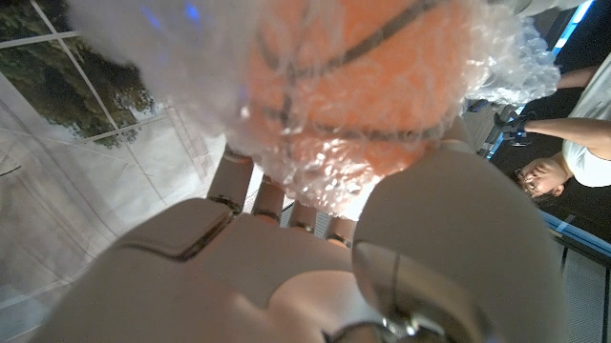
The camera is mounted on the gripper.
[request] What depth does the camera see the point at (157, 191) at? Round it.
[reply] 42 cm
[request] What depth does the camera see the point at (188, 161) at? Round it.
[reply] 43 cm
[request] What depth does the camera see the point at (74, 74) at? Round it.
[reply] 31 cm
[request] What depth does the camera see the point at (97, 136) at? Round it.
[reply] 35 cm
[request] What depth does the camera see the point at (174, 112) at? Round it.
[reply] 38 cm
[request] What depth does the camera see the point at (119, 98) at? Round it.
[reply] 34 cm
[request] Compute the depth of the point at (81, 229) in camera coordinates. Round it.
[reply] 38 cm
